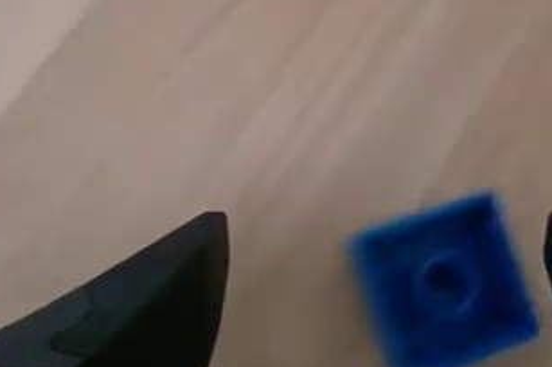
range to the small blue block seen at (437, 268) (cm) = 13.5
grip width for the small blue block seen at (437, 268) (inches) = 1.4
